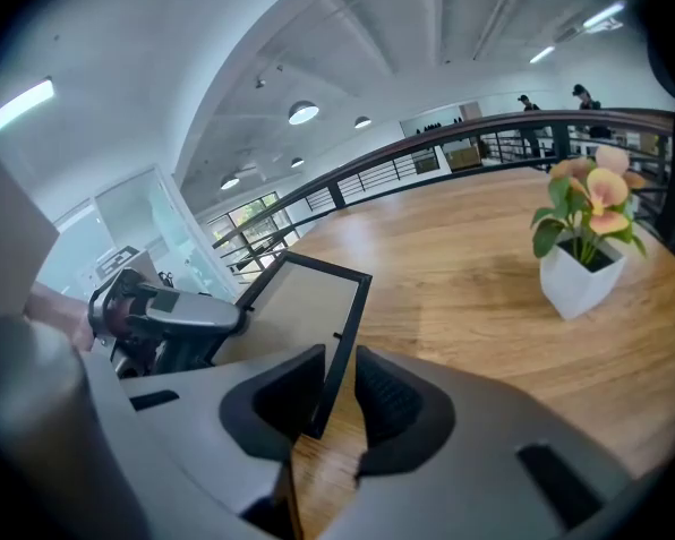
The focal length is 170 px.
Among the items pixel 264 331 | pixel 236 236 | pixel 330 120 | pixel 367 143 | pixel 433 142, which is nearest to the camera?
pixel 264 331

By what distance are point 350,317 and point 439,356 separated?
0.097m

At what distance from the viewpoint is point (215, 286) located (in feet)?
7.849

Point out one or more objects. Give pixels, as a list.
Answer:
- pot (588, 246)

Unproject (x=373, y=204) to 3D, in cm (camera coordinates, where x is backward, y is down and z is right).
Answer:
(-72.3, -29.3, 15.9)

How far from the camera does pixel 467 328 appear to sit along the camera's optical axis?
0.477ft

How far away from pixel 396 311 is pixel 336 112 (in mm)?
5679

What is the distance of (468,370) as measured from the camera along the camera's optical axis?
4.52 inches

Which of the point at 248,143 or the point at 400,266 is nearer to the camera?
the point at 400,266

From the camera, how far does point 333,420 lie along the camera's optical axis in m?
0.127

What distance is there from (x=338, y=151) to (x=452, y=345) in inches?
253.37

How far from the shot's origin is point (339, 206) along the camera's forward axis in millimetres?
1055

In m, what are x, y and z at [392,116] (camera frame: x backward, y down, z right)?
(-4.040, -4.765, 1.698)

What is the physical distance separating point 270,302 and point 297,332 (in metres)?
0.040

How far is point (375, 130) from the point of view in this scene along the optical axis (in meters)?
4.451

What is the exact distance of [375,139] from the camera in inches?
181.25

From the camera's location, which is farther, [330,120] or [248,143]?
[330,120]

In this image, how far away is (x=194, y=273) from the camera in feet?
8.124
